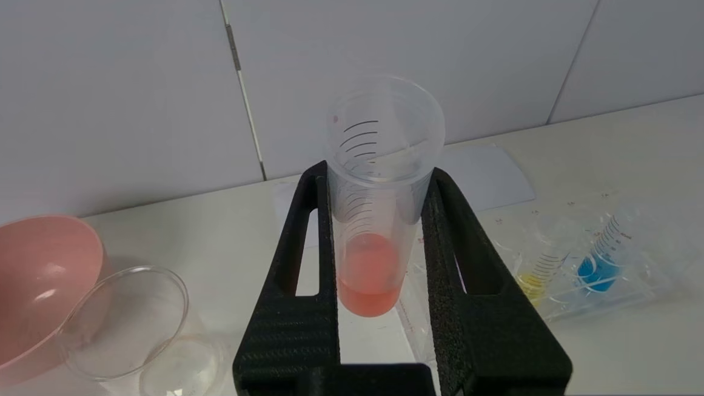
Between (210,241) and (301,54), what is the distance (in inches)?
8.74

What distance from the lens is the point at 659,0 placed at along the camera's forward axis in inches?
17.97

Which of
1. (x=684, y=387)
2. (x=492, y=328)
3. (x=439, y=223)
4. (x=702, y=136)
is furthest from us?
(x=702, y=136)

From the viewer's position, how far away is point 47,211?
434mm

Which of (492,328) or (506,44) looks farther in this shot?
(506,44)

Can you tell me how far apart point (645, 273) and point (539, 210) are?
11.4cm

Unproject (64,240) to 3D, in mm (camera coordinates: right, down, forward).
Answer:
(-279, 41, 372)

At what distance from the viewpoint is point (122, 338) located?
355 millimetres

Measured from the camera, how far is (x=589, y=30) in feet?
1.505

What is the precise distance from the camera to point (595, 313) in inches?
14.47

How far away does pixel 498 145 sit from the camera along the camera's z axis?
52.3 cm

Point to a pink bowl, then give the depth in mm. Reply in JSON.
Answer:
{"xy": [19, 295], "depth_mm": 366}

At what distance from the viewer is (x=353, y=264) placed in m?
0.133

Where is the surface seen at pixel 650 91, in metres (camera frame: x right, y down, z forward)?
(0.434, -0.155, 0.568)

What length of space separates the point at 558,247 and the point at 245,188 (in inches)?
13.61

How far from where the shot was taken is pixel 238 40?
1.171 ft

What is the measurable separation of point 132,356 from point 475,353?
1.213ft

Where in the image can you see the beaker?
(129, 321)

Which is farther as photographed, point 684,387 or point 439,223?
point 684,387
